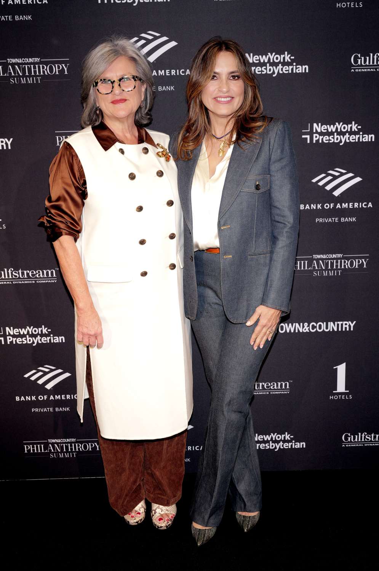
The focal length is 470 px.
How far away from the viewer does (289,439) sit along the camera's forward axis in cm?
276

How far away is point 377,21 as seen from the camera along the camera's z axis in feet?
7.57

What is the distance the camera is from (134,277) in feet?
6.56

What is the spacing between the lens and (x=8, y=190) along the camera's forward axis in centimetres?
247

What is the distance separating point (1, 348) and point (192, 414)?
115cm

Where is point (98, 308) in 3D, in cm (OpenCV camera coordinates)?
(-39, 10, 206)

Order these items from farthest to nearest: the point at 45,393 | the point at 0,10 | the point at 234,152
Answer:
1. the point at 45,393
2. the point at 0,10
3. the point at 234,152

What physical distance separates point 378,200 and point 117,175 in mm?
1388

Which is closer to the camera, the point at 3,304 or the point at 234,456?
the point at 234,456

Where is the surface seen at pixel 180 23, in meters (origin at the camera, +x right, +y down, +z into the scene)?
(-0.04, -1.28, 2.31)

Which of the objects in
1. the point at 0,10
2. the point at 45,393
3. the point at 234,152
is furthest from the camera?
the point at 45,393

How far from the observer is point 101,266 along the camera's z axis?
6.57 ft

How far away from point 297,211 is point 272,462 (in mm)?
1603

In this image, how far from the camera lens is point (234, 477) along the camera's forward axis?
88.8 inches

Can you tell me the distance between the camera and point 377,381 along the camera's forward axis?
8.80 ft

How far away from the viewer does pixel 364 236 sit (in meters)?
2.51

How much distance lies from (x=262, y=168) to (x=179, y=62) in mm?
859

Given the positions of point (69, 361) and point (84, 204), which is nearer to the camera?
point (84, 204)

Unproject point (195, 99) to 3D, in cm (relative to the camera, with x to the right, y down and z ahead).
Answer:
(3, -80, 203)

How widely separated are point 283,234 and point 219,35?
3.64 ft

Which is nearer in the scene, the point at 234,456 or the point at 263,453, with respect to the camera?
the point at 234,456

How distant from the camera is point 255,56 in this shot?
2.34m

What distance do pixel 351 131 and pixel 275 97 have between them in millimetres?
427
